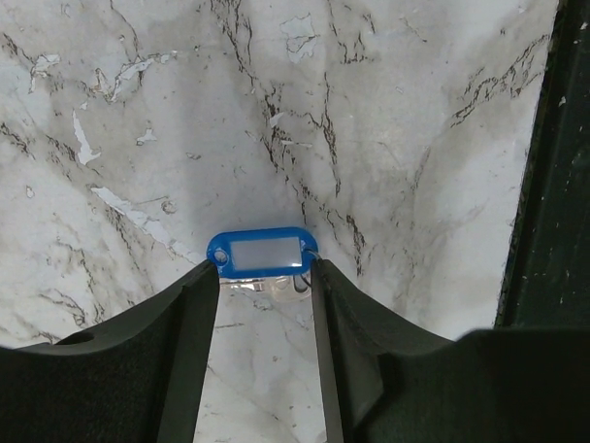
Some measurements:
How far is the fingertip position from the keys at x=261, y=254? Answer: 1.4 cm
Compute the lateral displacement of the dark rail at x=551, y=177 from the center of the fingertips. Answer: Right by 11.5 cm
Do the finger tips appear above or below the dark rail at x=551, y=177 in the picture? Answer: Below
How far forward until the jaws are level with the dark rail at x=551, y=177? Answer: 2.8 cm
